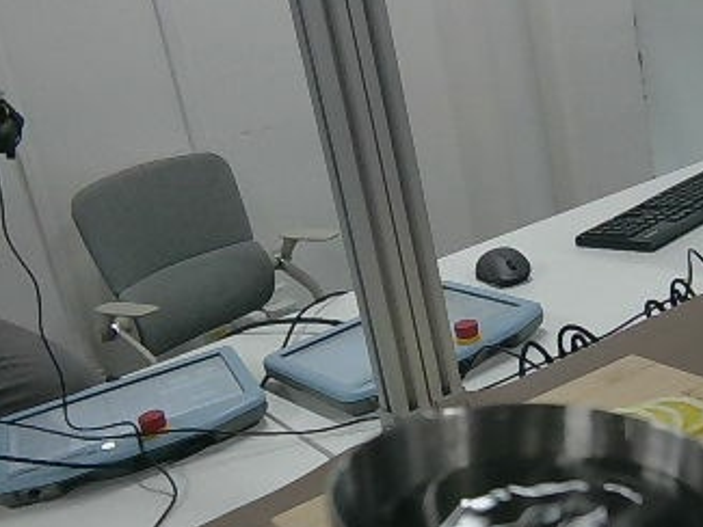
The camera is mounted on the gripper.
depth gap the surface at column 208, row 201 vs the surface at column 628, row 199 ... 85cm
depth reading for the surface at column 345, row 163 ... 71cm
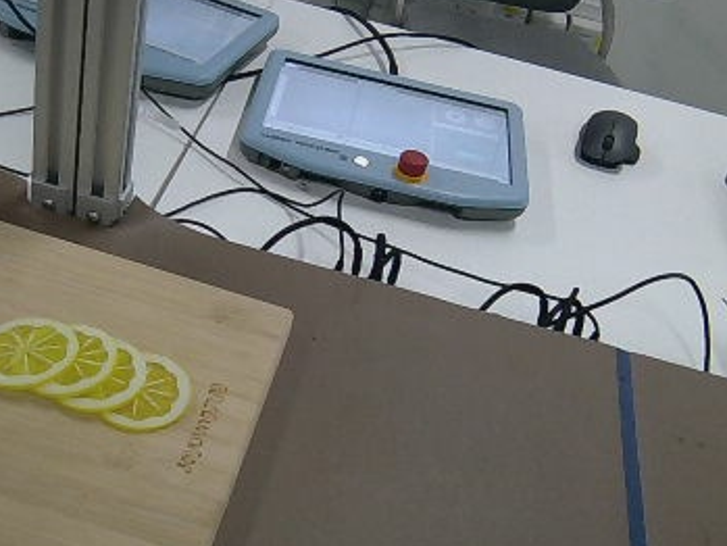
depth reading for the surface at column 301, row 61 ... 111cm
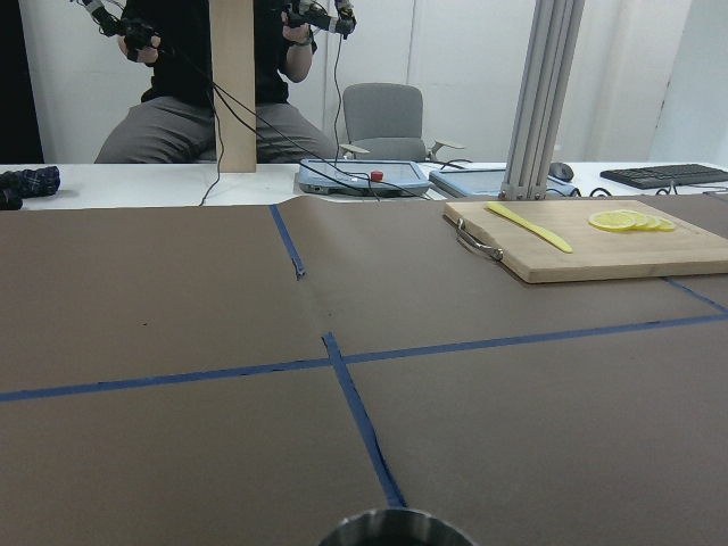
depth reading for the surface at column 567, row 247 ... 61cm
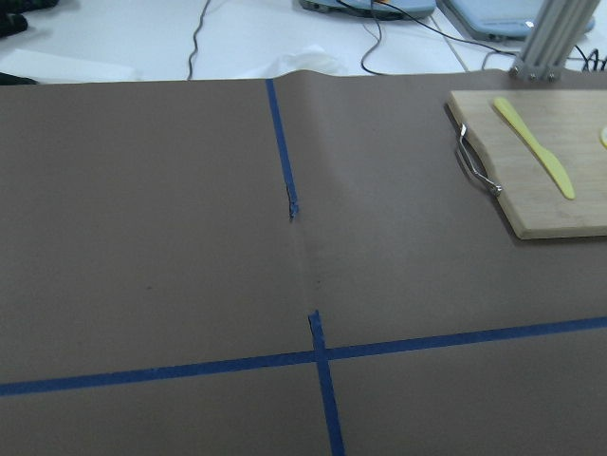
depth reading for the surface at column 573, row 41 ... 60cm
